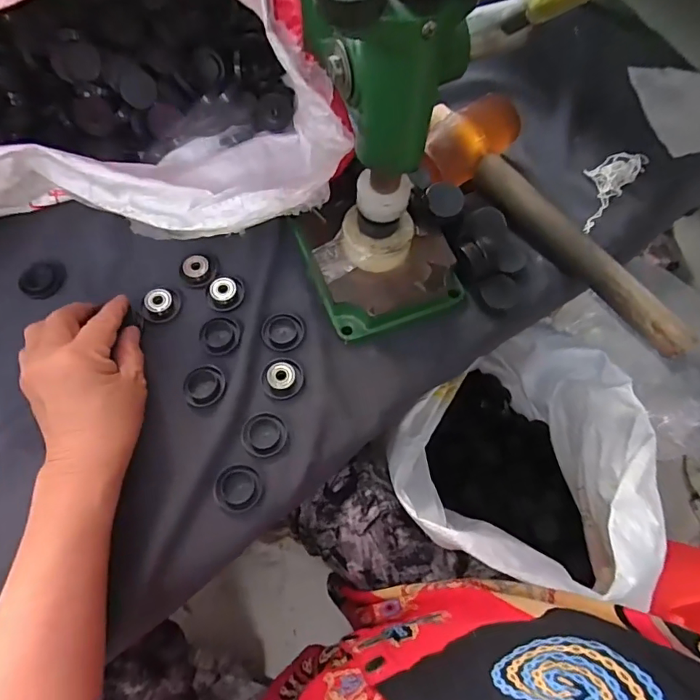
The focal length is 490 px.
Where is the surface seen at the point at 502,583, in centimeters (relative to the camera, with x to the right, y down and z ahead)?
(11.4, 17.5, 36.7)

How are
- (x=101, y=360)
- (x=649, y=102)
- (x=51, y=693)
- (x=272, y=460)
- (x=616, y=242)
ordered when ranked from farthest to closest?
(x=649, y=102), (x=616, y=242), (x=272, y=460), (x=101, y=360), (x=51, y=693)

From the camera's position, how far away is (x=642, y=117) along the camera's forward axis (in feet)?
1.738

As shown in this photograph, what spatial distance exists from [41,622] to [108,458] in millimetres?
95

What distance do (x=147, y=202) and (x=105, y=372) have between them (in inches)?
6.16

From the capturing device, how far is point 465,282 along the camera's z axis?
0.420m

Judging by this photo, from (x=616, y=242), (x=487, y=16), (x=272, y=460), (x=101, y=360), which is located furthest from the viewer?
(x=616, y=242)

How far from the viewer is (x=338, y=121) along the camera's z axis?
350mm

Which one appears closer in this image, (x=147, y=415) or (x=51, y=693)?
(x=51, y=693)

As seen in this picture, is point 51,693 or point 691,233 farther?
point 691,233

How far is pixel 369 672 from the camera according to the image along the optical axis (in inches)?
12.59

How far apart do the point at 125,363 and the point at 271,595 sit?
55.9 centimetres

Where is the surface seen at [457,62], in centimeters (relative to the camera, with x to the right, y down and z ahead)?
(6.1, -16.3, 27.7)

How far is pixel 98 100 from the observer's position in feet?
1.526

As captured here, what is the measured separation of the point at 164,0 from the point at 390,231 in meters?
0.318

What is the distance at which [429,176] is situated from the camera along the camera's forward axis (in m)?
0.420

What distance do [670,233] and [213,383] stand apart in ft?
3.373

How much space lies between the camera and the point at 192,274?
42.2 cm

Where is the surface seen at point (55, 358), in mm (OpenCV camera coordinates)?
(-191, 5, 317)

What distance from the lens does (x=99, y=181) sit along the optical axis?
1.284ft

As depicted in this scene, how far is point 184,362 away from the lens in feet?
1.294

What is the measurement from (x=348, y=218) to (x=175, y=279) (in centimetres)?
16.1
